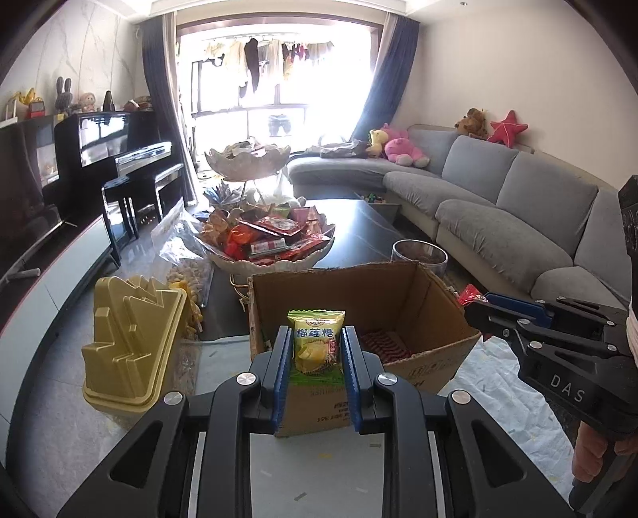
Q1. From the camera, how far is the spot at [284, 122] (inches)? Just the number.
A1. 137.6

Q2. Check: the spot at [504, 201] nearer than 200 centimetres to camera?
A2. yes

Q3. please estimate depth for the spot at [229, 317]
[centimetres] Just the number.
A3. 44.1

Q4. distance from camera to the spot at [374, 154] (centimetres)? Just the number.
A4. 217.8

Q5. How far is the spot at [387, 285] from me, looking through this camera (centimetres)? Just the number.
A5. 33.6

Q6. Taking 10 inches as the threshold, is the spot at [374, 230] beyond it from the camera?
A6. yes

